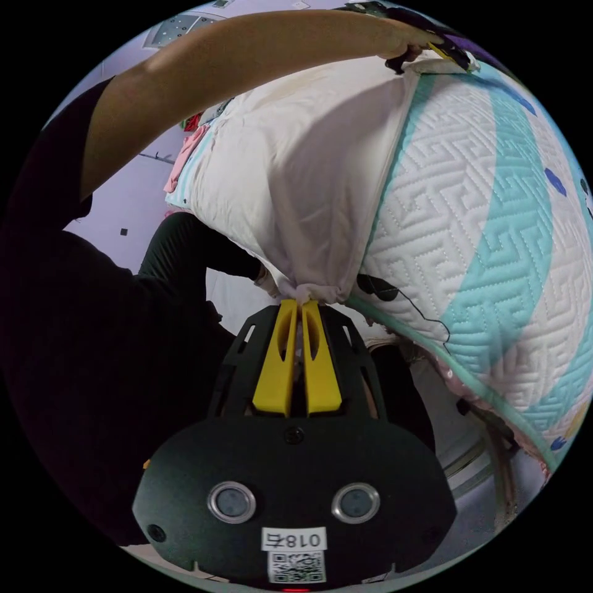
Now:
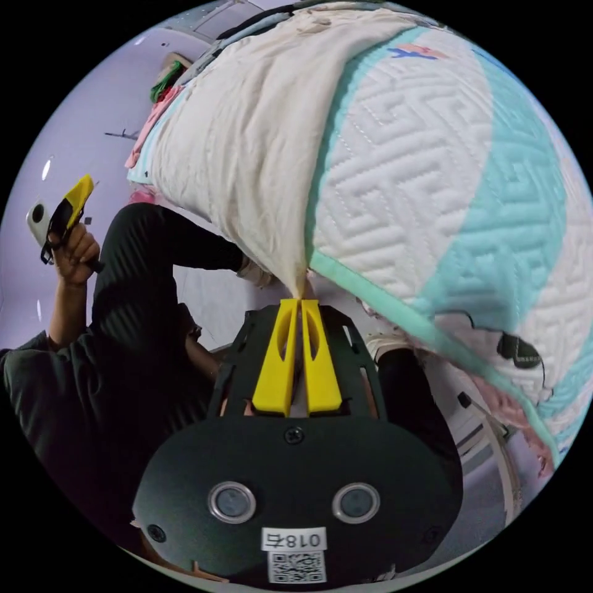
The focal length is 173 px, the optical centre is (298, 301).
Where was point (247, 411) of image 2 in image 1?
on the gripper
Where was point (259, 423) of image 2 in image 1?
on the gripper
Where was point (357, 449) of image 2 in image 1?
on the gripper
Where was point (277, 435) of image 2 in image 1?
on the gripper
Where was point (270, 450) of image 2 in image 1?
on the gripper
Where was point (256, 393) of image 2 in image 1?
on the gripper
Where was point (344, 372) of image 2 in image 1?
on the gripper
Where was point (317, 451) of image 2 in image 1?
on the gripper
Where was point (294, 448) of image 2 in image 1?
on the gripper
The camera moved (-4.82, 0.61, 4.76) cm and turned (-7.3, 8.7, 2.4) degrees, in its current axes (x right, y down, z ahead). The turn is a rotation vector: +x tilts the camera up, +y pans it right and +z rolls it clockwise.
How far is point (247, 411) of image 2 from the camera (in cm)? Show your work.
Match in image 1: it moves with the camera, so can't triangulate
Depth by eye ~ 5.7 cm
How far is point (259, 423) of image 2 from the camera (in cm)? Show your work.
Match in image 1: it moves with the camera, so can't triangulate
Depth by eye ~ 4.7 cm
